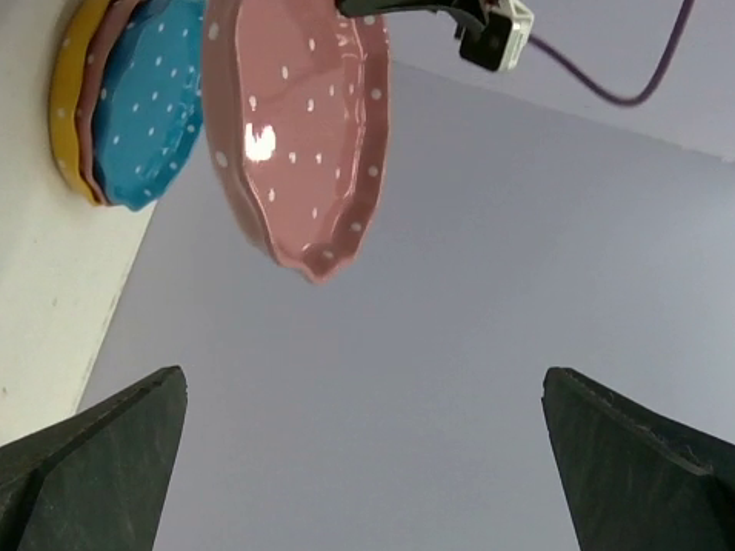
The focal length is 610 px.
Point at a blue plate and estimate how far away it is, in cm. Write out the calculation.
Pixel: (149, 106)
Edges: (145, 205), (150, 1)
Apparent size = √((150 − 145)² + (205 − 1)²) = 204 px
True size ≈ 17.9 cm
Depth = focal length × true size ÷ apparent size = 610 × 17.9 ÷ 204 = 53.5 cm
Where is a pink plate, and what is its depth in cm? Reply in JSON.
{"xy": [295, 73], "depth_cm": 31.7}
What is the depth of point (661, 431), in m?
0.10
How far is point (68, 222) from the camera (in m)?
0.54
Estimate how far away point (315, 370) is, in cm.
72.7
